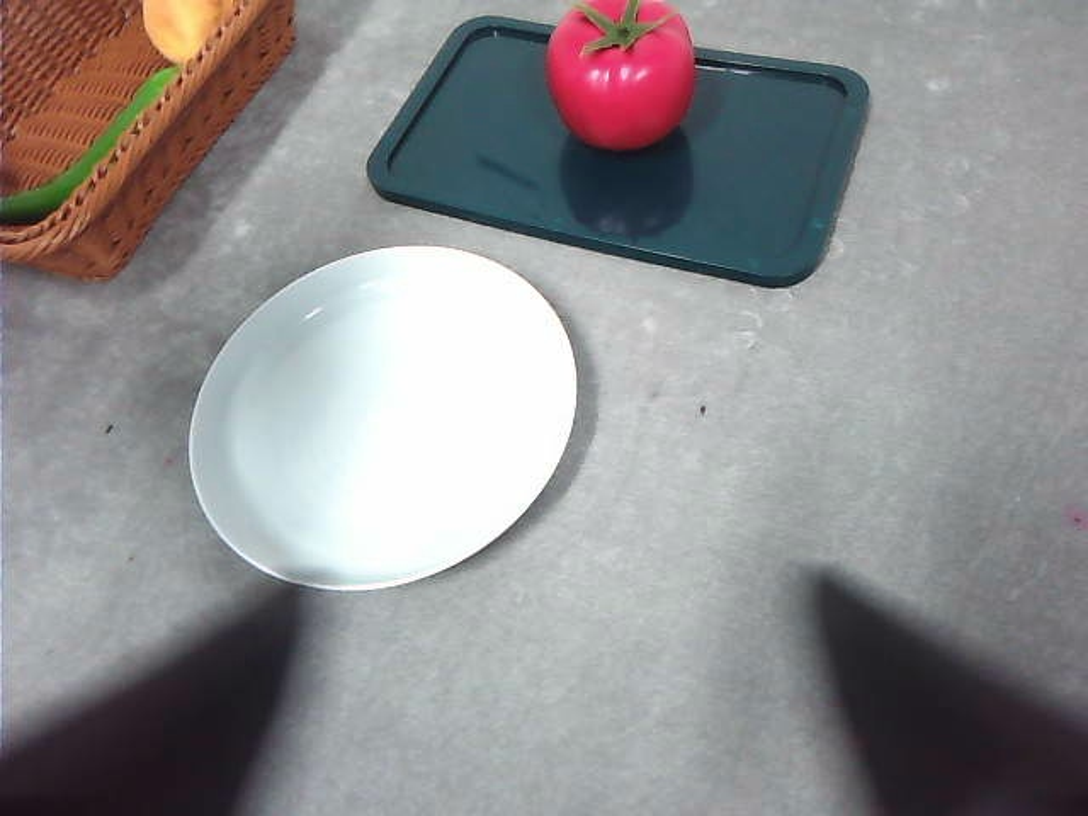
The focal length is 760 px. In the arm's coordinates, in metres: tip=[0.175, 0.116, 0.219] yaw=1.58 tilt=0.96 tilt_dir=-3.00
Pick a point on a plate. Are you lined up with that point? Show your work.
Plate: at (383, 417)
Where the gripper would land, going straight down: (650, 770)
Gap right in the image ≈ -0.121 m
Gap up in the image ≈ 0.156 m
Image right, in the arm's axes = (cos(yaw), sin(yaw)) = (cos(1.58), sin(1.58)) = (-0.009, 1.000)
Image up, in the arm's axes = (-sin(yaw), cos(yaw)) = (-1.000, -0.009)
Move = gap right × image right + gap up × image up = -0.121 × (-0.009, 1.000) + 0.156 × (-1.000, -0.009) = (-0.155, -0.122) m
New position = tip + move = (0.175, 0.116) + (-0.155, -0.122) = (0.020, -0.006) m
Distance to move = √((-0.155)² + (-0.122)²) = 0.197 m
Lined up (within 0.02 m)? 0.197 ≥ 0.02, so no
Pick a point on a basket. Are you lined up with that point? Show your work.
Basket: at (153, 153)
Where the gripper would land, going straight down: (650, 770)
Gap right in the image ≈ -0.258 m
Gap up in the image ≈ 0.315 m
Image right, in the arm's axes = (cos(yaw), sin(yaw)) = (cos(1.58), sin(1.58)) = (-0.009, 1.000)
Image up, in the arm's axes = (-sin(yaw), cos(yaw)) = (-1.000, -0.009)
Move = gap right × image right + gap up × image up = -0.258 × (-0.009, 1.000) + 0.315 × (-1.000, -0.009) = (-0.313, -0.261) m
New position = tip + move = (0.175, 0.116) + (-0.313, -0.261) = (-0.138, -0.145) m
Distance to move = √((-0.313)² + (-0.261)²) = 0.408 m
Lined up (within 0.02 m)? 0.408 ≥ 0.02, so no
